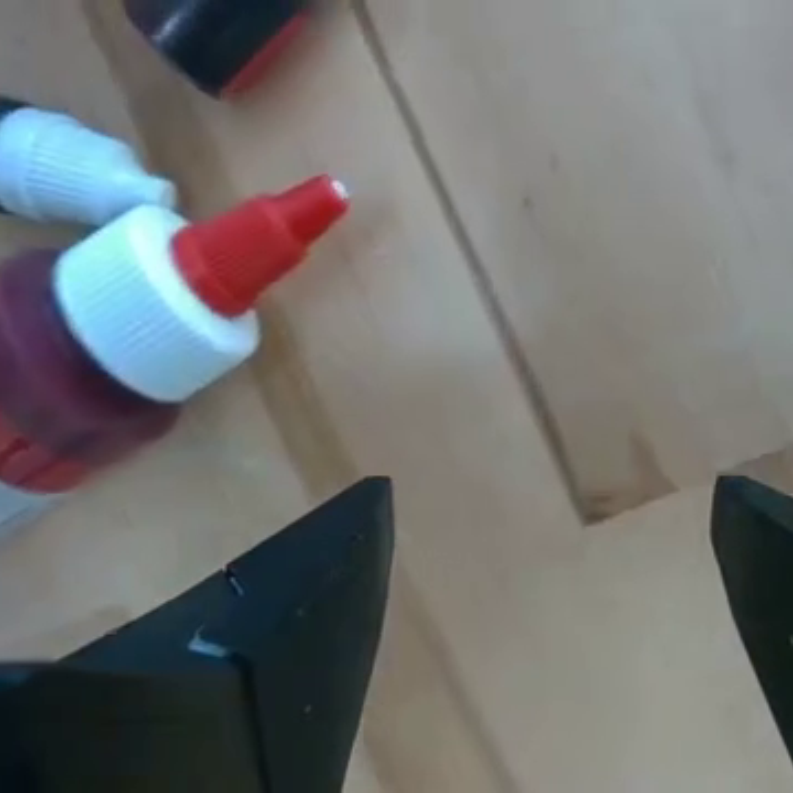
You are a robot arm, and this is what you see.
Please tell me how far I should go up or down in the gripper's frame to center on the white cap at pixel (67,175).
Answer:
Go 4.9 cm up.
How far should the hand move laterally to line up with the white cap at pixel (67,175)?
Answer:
8.0 cm to the left, approximately.
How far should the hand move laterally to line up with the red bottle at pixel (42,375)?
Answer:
7.4 cm to the left, approximately.
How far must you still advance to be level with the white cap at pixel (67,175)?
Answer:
2.3 cm in the pointing direction.
